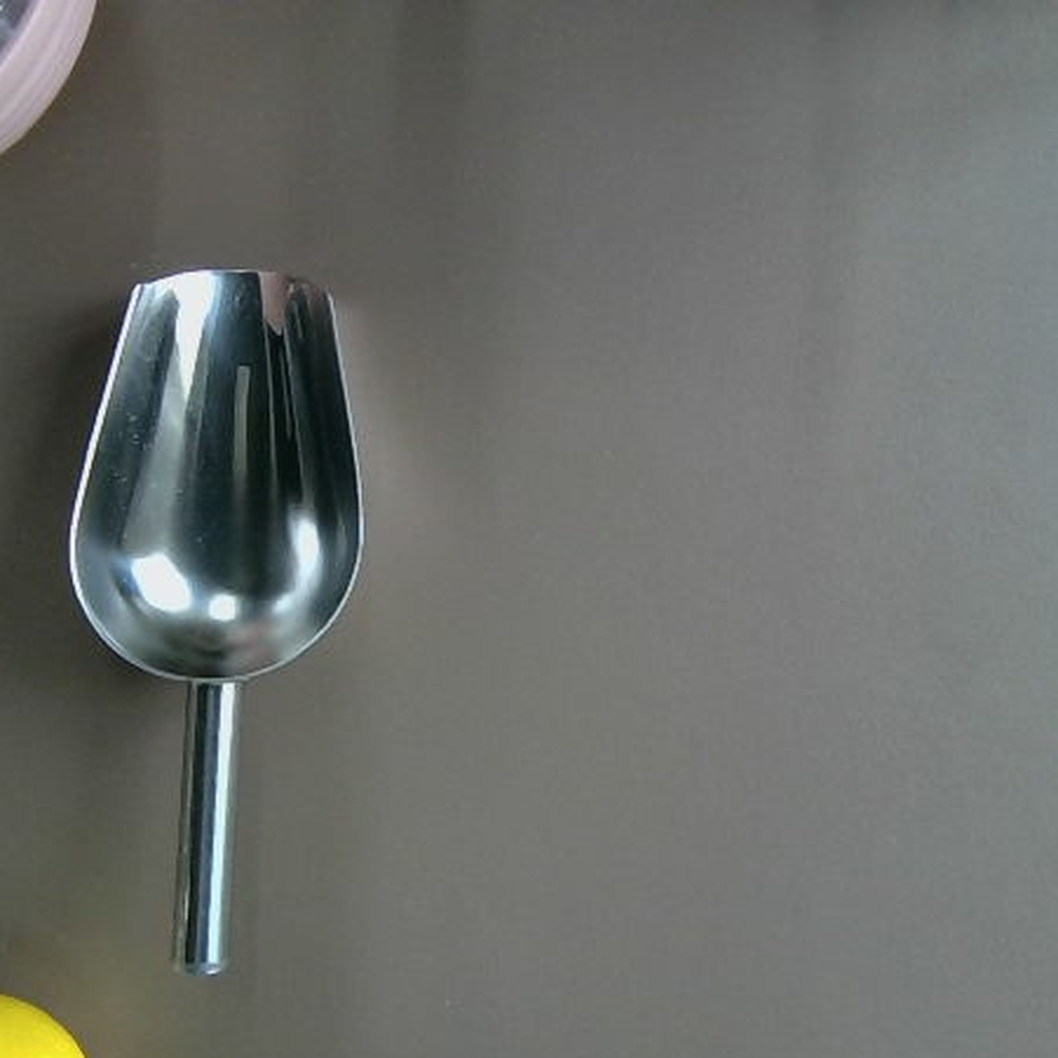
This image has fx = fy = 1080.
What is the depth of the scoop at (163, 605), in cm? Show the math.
Real size ≈ 8.0 cm
Opposite edges: (74, 583), (311, 642)
Apparent size = √((311 − 74)² + (642 − 583)²) = 244 px
Depth = focal length × real size ÷ apparent size = 1080 × 8.0 ÷ 244 = 35.4 cm
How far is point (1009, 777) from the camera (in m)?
0.403
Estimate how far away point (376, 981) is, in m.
0.410
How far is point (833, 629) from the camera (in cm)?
40.1
